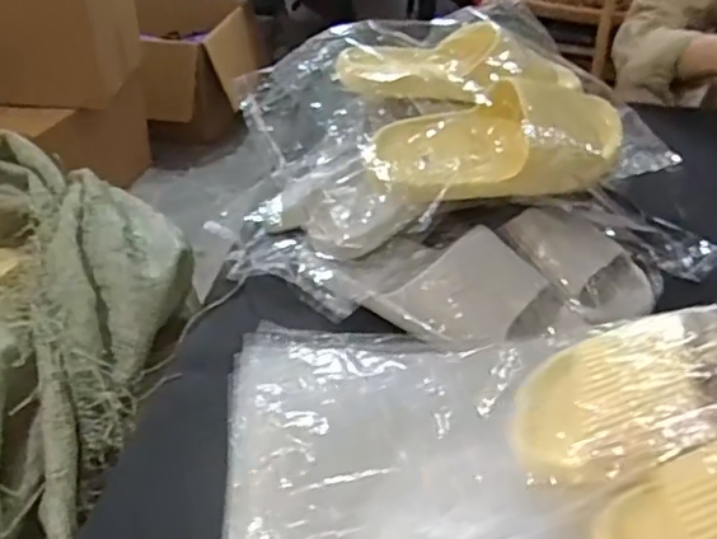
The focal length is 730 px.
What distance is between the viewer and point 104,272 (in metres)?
0.682

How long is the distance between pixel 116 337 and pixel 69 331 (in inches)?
1.72

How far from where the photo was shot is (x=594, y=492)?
0.459m

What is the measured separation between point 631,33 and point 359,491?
979 mm

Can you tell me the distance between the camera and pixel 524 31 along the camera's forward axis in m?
0.792

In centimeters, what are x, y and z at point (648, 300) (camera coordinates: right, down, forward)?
(27.1, 2.9, 68.5)

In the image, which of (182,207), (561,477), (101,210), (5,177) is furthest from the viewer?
(182,207)

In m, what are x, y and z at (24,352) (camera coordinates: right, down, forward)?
(-0.278, 0.069, 0.612)

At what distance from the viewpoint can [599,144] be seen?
700 mm

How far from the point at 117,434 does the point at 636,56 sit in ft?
3.086

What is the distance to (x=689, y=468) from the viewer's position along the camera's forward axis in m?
0.423

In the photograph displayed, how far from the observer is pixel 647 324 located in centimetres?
49.6

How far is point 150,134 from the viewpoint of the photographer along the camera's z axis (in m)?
2.691

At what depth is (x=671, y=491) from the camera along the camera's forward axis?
42.9cm

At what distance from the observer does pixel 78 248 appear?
0.690m

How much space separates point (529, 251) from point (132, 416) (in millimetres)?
382

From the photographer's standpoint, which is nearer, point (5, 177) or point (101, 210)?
point (101, 210)

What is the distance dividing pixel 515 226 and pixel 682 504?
0.320 meters

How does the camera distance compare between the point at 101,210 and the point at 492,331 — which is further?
the point at 101,210

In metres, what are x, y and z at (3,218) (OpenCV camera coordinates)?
(-0.415, -0.060, 0.857)

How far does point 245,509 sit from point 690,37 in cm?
92.4

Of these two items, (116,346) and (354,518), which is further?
(116,346)

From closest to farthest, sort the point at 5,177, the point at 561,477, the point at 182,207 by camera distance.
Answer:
the point at 561,477, the point at 5,177, the point at 182,207
